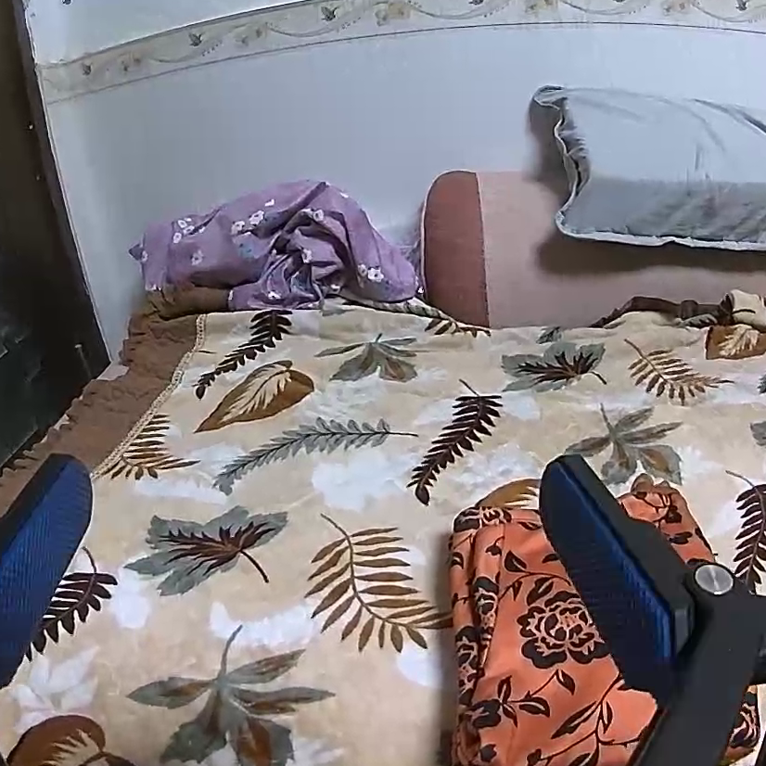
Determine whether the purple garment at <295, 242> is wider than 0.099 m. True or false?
True
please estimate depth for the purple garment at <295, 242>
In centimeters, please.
That's 91.6 cm.
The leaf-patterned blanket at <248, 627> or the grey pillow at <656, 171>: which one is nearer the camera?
The leaf-patterned blanket.
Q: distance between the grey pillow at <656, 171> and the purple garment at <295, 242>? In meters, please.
Around 0.588 m, point to point.
